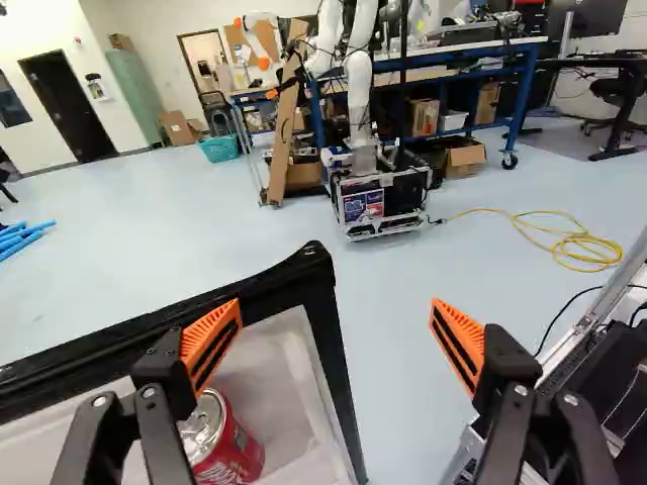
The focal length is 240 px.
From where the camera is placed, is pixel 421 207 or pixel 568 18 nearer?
pixel 421 207

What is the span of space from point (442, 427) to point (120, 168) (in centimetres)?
601.5

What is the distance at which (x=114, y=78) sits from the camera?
4.535 metres

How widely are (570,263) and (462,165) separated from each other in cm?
127.8

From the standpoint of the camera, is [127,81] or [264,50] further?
[127,81]

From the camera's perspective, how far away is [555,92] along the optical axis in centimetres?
386.0

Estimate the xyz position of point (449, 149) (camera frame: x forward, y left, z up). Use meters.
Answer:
(2.166, -1.042, 0.936)

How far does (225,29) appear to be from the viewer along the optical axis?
5.152m

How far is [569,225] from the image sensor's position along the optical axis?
1.525 meters

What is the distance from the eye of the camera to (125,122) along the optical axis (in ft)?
16.236

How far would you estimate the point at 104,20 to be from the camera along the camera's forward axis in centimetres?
437.9

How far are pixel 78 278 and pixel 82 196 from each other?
8.219 feet

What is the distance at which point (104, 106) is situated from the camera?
4.716m

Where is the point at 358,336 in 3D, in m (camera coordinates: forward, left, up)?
(1.060, -0.108, -0.371)

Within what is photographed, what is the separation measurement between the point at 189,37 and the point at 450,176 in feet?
21.721

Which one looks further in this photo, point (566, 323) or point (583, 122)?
point (583, 122)

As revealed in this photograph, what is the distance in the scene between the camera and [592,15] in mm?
2451

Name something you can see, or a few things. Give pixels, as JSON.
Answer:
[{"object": "yellow cable", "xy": [578, 245]}, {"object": "red can", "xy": [223, 445]}]
